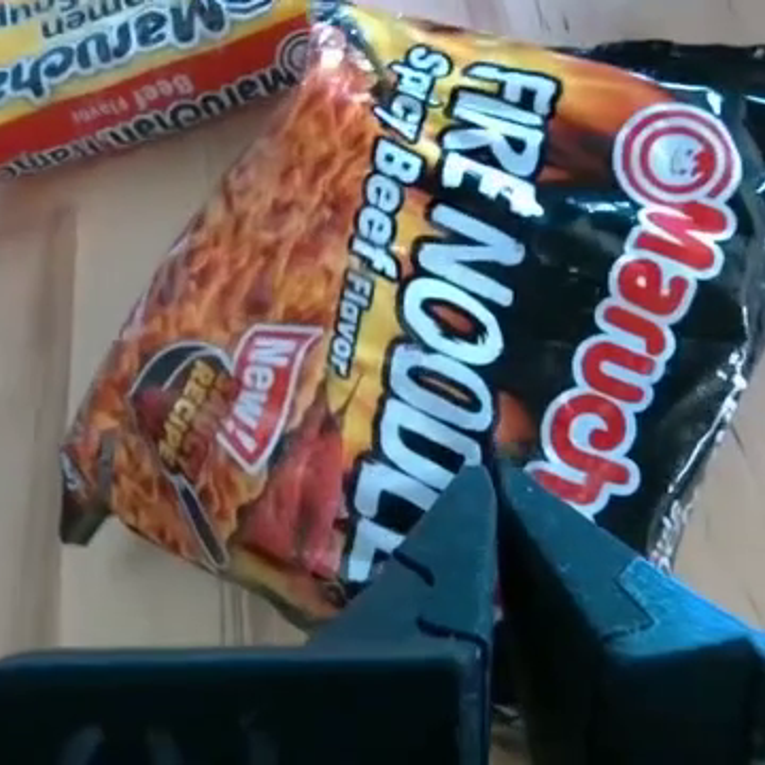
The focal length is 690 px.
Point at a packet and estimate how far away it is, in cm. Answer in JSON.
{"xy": [474, 279], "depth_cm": 11.7}
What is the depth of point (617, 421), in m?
0.110
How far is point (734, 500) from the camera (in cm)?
13.4
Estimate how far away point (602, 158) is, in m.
0.122
